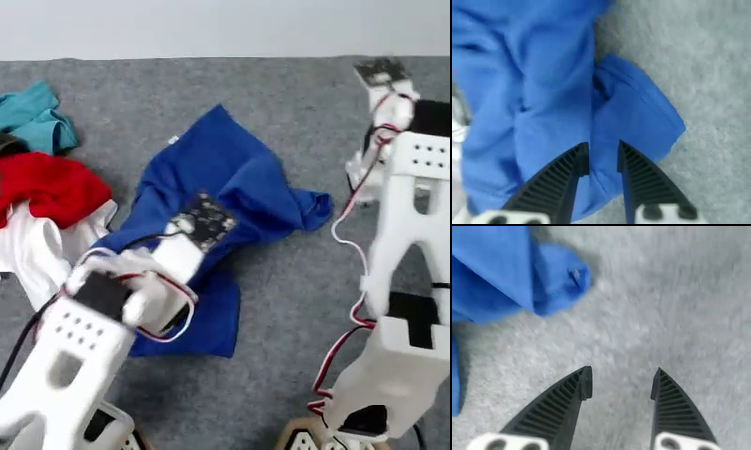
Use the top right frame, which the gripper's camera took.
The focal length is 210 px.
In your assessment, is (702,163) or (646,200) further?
(702,163)

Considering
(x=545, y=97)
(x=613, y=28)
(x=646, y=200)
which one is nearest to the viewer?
(x=646, y=200)

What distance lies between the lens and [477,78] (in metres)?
0.200

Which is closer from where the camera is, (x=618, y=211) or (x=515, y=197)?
(x=515, y=197)

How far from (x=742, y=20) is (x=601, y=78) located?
138 millimetres

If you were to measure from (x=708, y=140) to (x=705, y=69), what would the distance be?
0.065m

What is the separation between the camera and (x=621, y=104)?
197 mm

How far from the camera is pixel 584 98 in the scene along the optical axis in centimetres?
18.6

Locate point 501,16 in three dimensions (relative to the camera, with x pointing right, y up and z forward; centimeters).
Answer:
(-9.6, 9.2, 20.3)

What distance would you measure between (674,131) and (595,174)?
84 millimetres

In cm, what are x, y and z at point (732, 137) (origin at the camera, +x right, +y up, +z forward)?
(11.9, -2.3, 19.3)

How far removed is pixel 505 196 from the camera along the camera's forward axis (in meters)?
0.185

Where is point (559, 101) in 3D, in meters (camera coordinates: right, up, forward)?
(-0.036, 0.010, 0.182)

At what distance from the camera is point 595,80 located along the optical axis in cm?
20.4

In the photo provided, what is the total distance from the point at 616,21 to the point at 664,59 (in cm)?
5.9

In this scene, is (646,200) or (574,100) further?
(574,100)

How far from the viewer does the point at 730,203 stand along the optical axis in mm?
195

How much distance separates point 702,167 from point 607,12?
17.2 cm

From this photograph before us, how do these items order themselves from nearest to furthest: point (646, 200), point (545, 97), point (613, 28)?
1. point (646, 200)
2. point (545, 97)
3. point (613, 28)

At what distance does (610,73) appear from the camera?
0.199 metres

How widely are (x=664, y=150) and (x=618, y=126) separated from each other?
48mm

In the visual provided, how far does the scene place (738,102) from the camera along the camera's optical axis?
0.627 feet

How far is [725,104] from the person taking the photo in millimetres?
192
